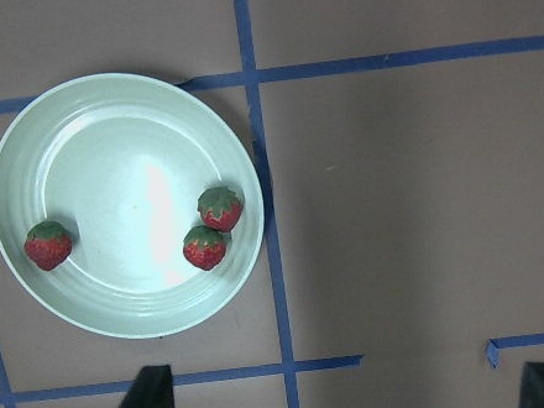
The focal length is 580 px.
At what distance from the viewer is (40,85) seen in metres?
0.433

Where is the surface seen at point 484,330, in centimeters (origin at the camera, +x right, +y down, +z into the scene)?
(17.6, 10.5, 46.6)

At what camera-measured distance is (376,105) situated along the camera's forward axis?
0.429m

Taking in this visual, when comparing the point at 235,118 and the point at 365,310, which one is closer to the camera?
the point at 235,118

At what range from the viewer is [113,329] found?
17.59 inches

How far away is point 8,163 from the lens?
1.401 ft

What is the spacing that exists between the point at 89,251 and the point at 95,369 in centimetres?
10.4

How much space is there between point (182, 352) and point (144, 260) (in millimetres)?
86

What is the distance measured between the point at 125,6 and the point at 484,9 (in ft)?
0.830

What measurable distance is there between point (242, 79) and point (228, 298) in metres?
0.163

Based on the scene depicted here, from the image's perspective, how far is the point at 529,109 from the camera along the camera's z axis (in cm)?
42.6

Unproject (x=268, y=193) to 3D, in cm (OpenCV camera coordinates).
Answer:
(-0.2, -0.8, 44.6)

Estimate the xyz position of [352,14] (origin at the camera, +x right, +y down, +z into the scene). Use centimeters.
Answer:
(5.8, -13.4, 41.6)

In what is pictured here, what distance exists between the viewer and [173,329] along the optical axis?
44.6cm

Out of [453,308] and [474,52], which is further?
[453,308]

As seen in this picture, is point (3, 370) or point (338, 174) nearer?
point (338, 174)

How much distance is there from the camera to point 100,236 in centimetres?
45.1

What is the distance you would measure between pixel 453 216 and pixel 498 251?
0.158ft

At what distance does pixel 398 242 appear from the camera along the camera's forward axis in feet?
1.481

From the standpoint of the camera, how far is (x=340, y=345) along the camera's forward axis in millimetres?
472

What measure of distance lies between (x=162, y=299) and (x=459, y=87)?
0.911 feet
